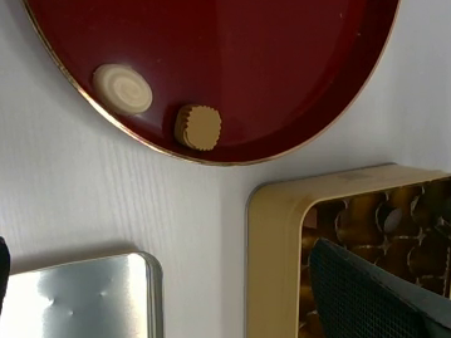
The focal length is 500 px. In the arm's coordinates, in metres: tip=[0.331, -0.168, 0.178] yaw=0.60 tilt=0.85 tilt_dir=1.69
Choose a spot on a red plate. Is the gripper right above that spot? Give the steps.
Red plate: pixel (278, 53)
Where the gripper would land: (30, 182)
Offset right in the image ≈ 0.179 m
Offset up in the image ≈ 0.085 m
Image right, in the arm's axes = (cos(yaw), sin(yaw)) = (cos(0.60), sin(0.60)) = (0.825, 0.565)
Image up, in the arm's axes = (-sin(yaw), cos(yaw)) = (-0.565, 0.825)
Move = offset right * image right + offset up * image up = 0.179 * (0.825, 0.565) + 0.085 * (-0.565, 0.825) = (0.100, 0.171) m
Goal = tip + move = (0.331, -0.168) + (0.100, 0.171) = (0.431, 0.003) m
Length of the move = sqrt(0.100^2 + 0.171^2) = 0.198 m
Lined up (within 0.02 m)? 0.198 >= 0.02, so no
